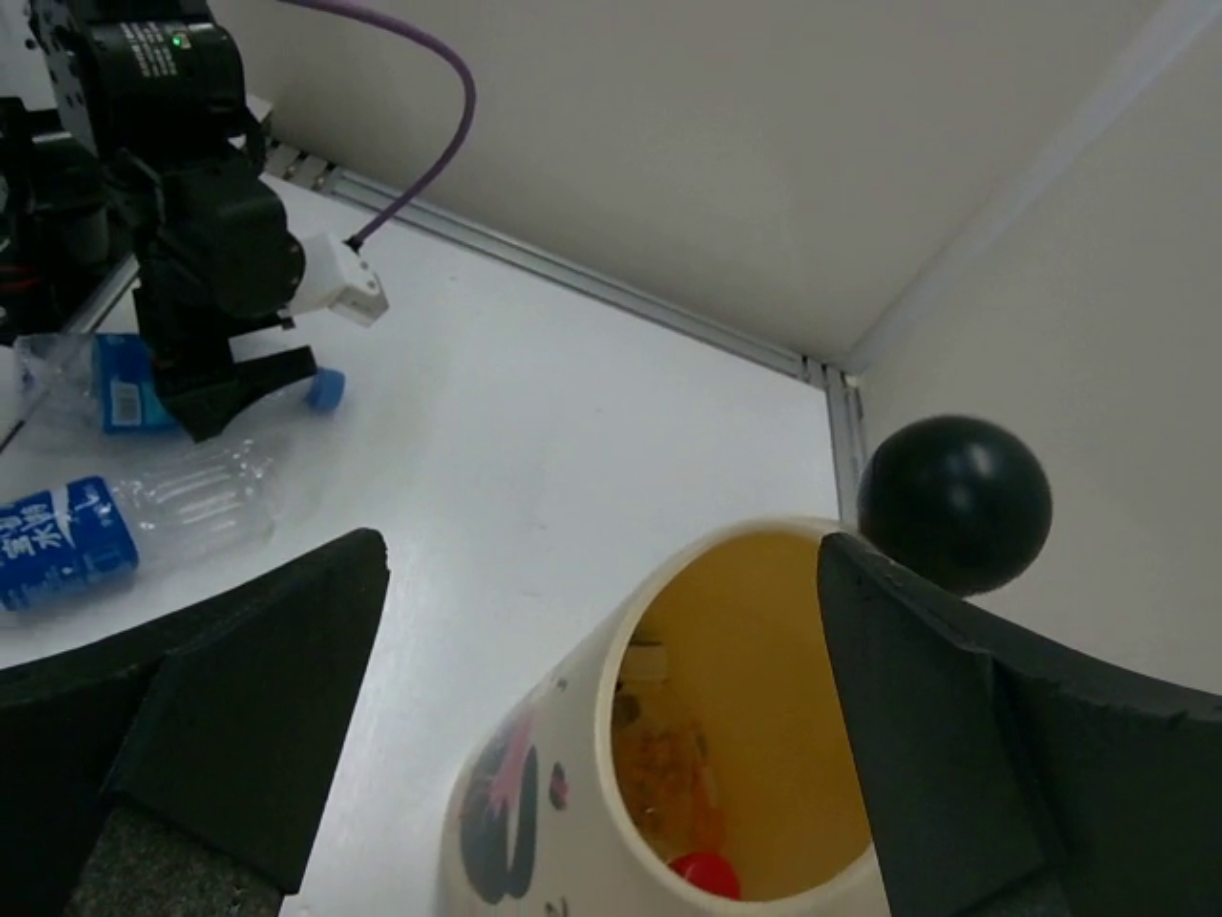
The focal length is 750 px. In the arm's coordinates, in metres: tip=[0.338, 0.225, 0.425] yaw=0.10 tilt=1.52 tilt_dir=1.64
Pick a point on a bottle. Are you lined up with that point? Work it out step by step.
Bottle: pixel (79, 535)
Where the gripper would land if lowered straight down: (328, 850)
Offset right in the picture ≈ -0.182 m
Offset up in the picture ≈ 0.147 m
Picture right, in the arm's axes = (cos(yaw), sin(yaw)) = (cos(0.10), sin(0.10)) = (0.995, 0.100)
Picture up, in the arm's axes = (-sin(yaw), cos(yaw)) = (-0.100, 0.995)
Move = offset right · picture right + offset up · picture up = -0.182 · (0.995, 0.100) + 0.147 · (-0.100, 0.995) = (-0.196, 0.128) m
Target = tip + move = (0.338, 0.225) + (-0.196, 0.128) = (0.142, 0.353) m
Distance to move = √((-0.196)² + 0.128²) = 0.234 m
Lined up (within 0.02 m)? 0.234 ≥ 0.02, so no
